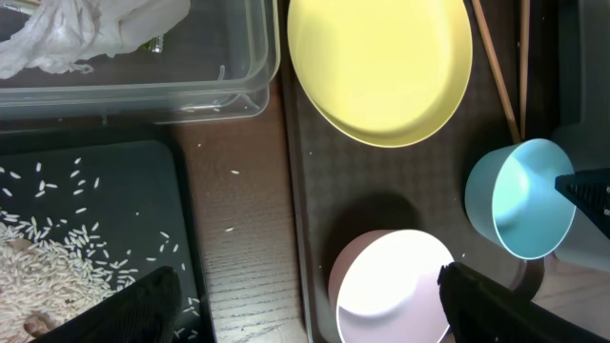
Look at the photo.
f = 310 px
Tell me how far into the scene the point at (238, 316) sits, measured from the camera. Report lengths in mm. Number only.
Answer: 262
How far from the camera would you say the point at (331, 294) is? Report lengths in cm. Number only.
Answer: 26.8
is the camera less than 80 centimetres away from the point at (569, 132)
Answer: yes
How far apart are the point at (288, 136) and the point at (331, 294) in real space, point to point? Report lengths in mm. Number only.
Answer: 142
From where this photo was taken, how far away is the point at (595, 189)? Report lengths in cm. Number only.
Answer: 28.6
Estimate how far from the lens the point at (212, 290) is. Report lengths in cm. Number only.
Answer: 25.3
